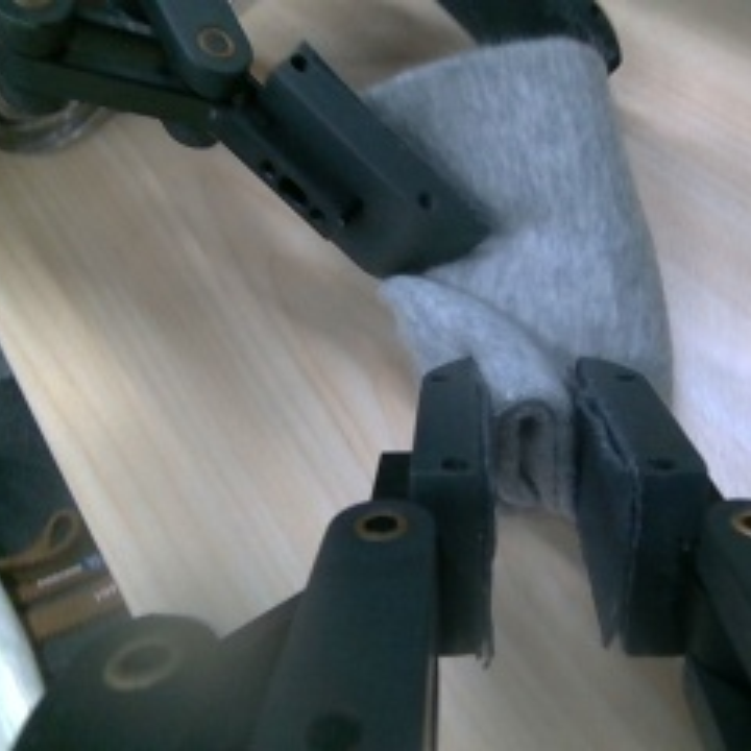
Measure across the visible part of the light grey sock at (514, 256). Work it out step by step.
Real span ≈ 6.0 cm
Opposite edges: (461, 57), (575, 483)
Span in the image = √((575 - 461)² + (483 - 57)²) = 441 px
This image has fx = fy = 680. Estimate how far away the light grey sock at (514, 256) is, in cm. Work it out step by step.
Distance = focal length · real span / span in the image = 680 · 6.0 / 441 = 9.3 cm
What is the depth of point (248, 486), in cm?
14.3
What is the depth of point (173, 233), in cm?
17.9
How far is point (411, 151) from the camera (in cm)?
9.0
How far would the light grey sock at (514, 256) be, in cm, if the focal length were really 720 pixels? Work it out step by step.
Distance = focal length · real span / span in the image = 720 · 6.0 / 441 = 9.8 cm
